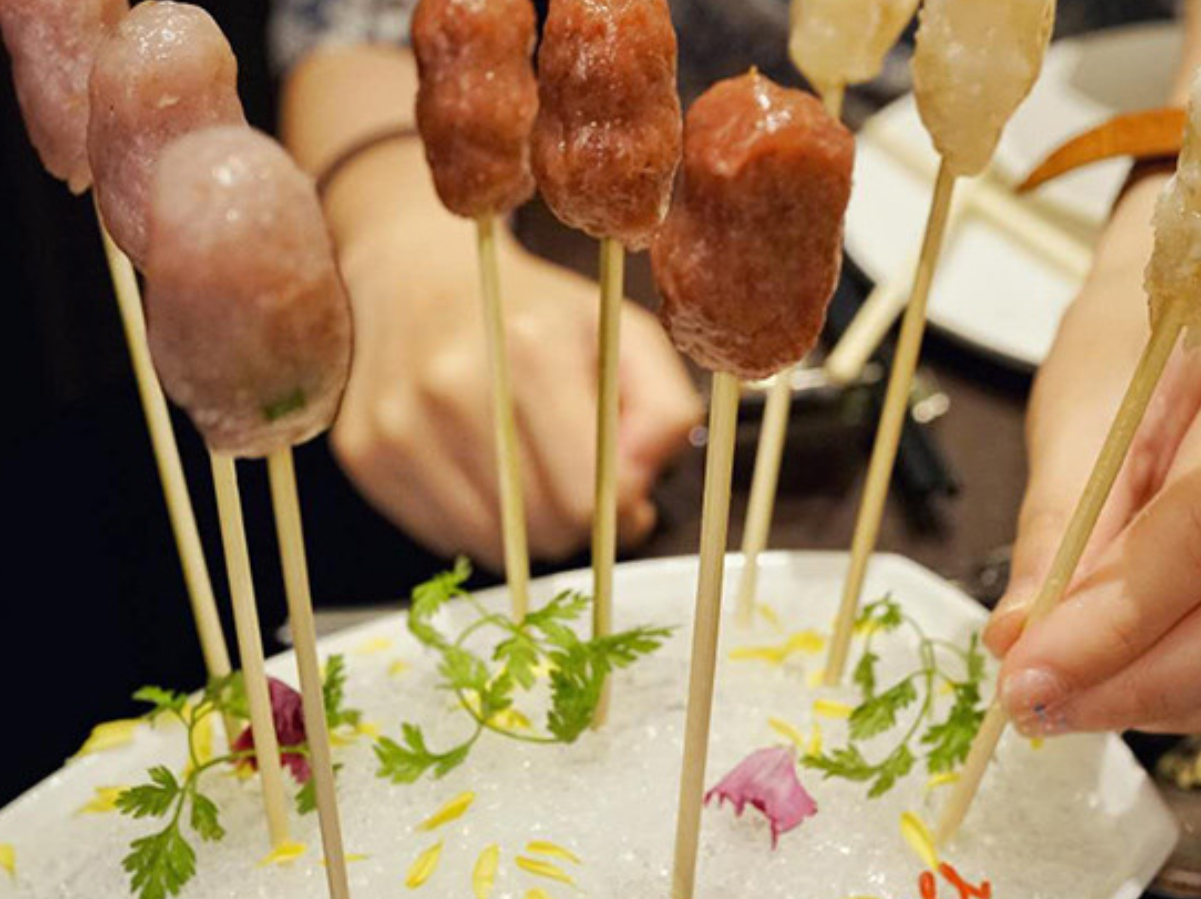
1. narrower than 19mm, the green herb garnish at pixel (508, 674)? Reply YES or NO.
NO
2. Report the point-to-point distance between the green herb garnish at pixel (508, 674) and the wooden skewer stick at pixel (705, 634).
I'd say 72mm.
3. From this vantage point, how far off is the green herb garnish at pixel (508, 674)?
Depth: 453mm.
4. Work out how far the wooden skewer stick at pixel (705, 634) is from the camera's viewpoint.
Maybe 394mm.
